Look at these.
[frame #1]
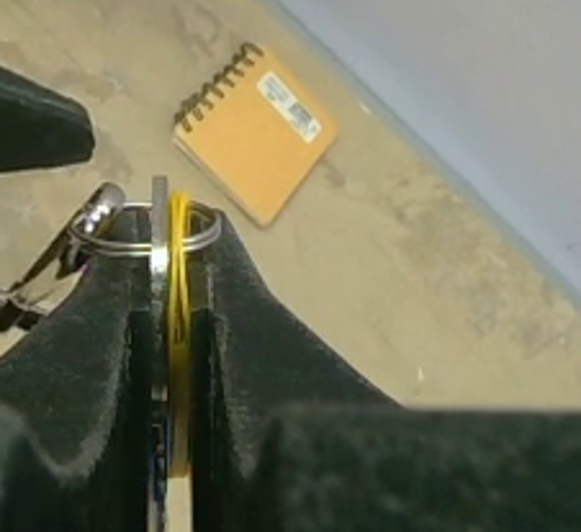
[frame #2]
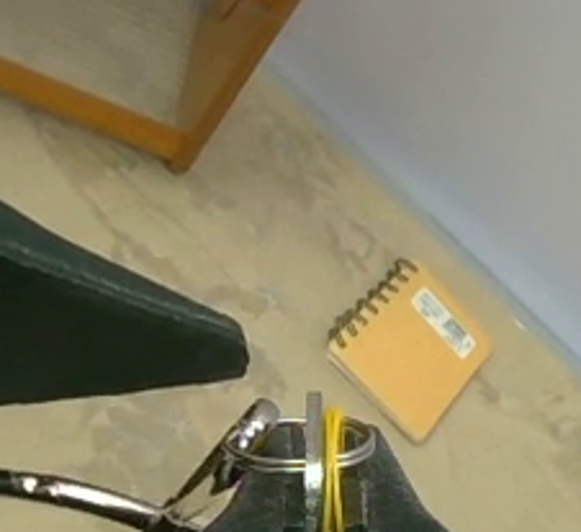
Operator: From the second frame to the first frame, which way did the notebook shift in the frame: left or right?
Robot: left
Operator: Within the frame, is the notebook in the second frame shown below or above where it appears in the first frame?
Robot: below
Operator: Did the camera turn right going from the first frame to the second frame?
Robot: no
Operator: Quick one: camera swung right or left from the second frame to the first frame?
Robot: right
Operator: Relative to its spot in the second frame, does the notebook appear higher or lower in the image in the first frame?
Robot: higher
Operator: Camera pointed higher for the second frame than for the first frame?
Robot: yes
